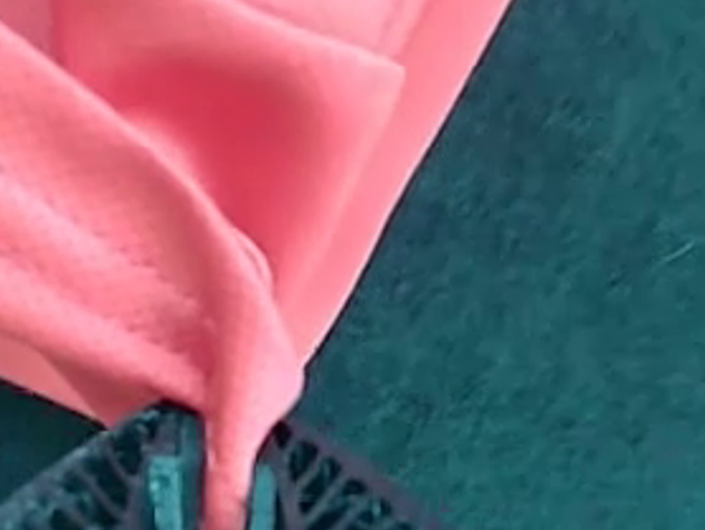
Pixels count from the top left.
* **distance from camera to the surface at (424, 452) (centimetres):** 18
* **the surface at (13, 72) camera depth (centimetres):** 13
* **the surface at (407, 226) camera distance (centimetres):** 17
